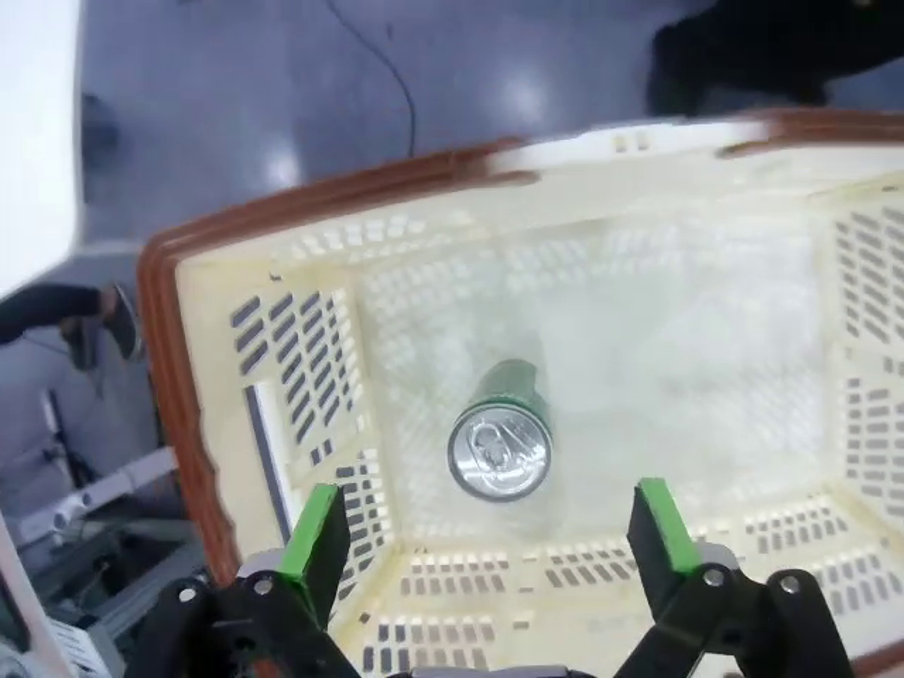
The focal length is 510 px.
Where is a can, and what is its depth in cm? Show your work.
Position in the image: (500, 441)
Opposite edges: (452, 430), (550, 430)
Span in pixels = 550 − 452 = 98 px
Physical span ≈ 4.6 cm
Distance from the camera = focal length × physical span / span in pixels = 510 × 4.6 / 98 = 23.9 cm
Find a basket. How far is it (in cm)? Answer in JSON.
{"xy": [695, 278], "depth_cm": 32.6}
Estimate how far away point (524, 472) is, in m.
0.237
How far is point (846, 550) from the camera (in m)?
0.242
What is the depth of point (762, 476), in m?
0.335
